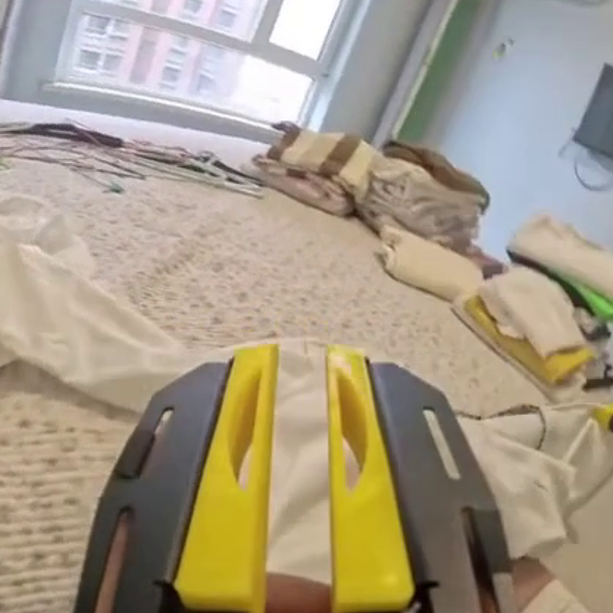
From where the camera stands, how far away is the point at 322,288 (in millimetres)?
930

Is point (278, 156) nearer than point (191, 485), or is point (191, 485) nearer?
point (191, 485)

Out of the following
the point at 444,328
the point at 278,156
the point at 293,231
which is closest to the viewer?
the point at 444,328

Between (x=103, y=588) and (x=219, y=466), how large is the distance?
0.109 ft

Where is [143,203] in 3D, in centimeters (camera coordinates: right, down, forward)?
(-43.0, -27.7, 104.4)

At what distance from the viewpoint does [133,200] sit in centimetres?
103.2

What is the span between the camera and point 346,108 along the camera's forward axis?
3311 millimetres

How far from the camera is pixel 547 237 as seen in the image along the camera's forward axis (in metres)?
1.131

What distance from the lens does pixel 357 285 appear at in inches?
39.83

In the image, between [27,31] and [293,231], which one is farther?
[27,31]

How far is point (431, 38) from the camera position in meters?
3.009

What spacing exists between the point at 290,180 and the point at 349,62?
7.407 feet

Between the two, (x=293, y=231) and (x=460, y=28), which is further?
(x=460, y=28)

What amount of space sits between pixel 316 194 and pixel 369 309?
2.337ft

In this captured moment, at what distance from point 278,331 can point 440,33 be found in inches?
135.67

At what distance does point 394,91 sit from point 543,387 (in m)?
3.197

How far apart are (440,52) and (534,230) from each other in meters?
2.748

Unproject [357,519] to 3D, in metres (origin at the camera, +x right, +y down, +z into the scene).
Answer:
(0.009, 0.039, 0.070)

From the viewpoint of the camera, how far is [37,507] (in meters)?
0.300

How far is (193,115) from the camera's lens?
9.135 ft

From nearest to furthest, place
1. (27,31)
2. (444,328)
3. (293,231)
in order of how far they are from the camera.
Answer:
(444,328) < (293,231) < (27,31)

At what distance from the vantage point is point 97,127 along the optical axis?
1.467 m

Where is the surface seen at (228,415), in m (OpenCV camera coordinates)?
(-0.018, 0.025, 0.092)
